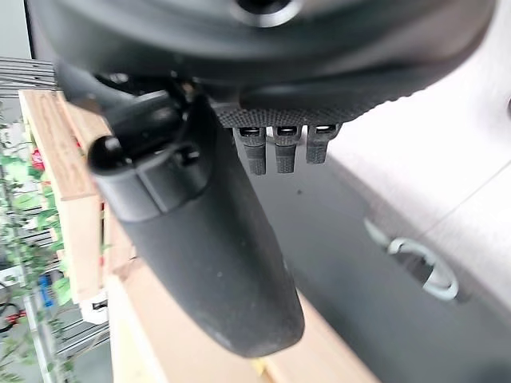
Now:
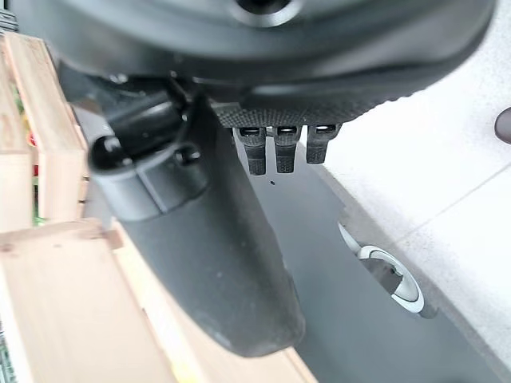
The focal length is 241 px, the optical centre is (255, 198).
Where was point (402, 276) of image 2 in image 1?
[433, 265]
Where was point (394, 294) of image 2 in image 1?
[426, 284]
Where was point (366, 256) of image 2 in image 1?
[396, 250]
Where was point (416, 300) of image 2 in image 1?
[449, 286]
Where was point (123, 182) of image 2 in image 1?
on the gripper
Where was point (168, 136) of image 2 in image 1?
on the gripper
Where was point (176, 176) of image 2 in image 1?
on the gripper
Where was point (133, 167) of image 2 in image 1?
on the gripper
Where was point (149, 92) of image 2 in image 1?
on the gripper
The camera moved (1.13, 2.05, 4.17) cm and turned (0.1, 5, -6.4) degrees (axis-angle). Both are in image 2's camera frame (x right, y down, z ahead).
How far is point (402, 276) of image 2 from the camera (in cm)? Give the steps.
In image 1: (433, 265)
Lens distortion: small
With the camera's turn undone = (433, 265) rotated by (-0.1, -5, 6.4) degrees = (395, 279)
Parallax in x = 395 − 402 = -7 px, too small to triangulate
Estimated depth ≈ 46.1 cm
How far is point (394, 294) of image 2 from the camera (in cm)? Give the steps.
In image 1: (426, 284)
Lens distortion: small
With the camera's turn undone = (426, 284) rotated by (-0.1, -5, 6.4) degrees = (386, 296)
Parallax in x = 386 − 394 = -8 px, too small to triangulate
Estimated depth ≈ 40.3 cm
